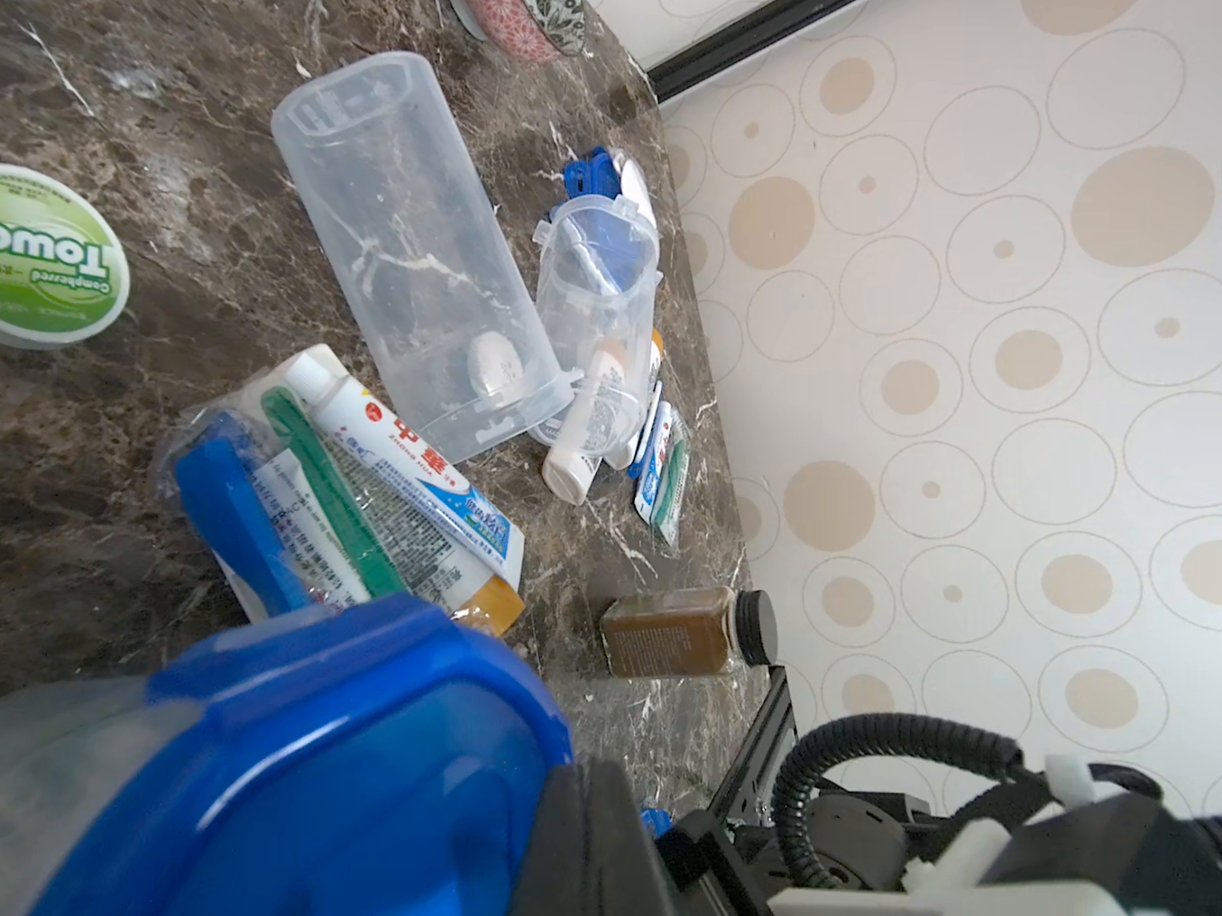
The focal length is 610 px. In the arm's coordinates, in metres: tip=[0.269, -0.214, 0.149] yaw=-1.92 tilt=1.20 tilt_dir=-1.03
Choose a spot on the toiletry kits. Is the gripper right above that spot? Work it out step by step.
Toiletry kits: at (369, 505)
Spot straight below the gripper: (531, 791)
Gap right in the image ≈ 0.039 m (as if seen from straight overhead; perspective puts the point's pixel left of the landing spot)
Gap up in the image ≈ 0.069 m
Image right, in the arm's axes = (cos(yaw), sin(yaw)) = (cos(-1.92), sin(-1.92)) = (-0.342, -0.940)
Image up, in the arm's axes = (-sin(yaw), cos(yaw)) = (0.940, -0.342)
Move = gap right × image right + gap up × image up = 0.039 × (-0.342, -0.940) + 0.069 × (0.940, -0.342) = (0.052, -0.060) m
Goal = tip + move = (0.269, -0.214) + (0.052, -0.060) = (0.321, -0.274) m
Distance to move = √(0.052² + (-0.060)²) = 0.079 m
Lined up (within 0.02 m)? 0.079 ≥ 0.02, so no
